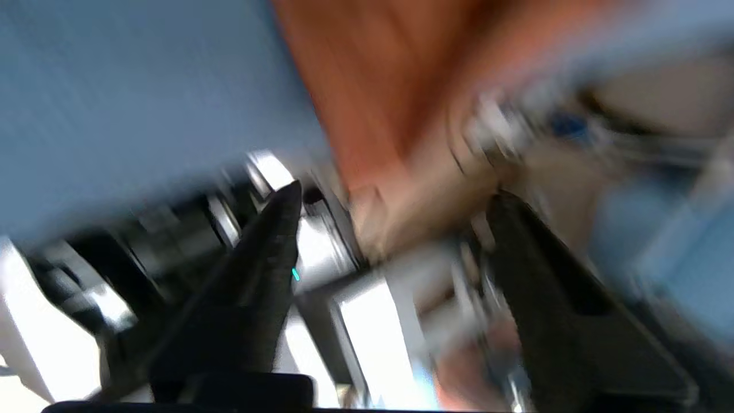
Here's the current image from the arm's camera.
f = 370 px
**Guess how far the surface at (366, 178) is from the lens.**
175 mm, roughly.

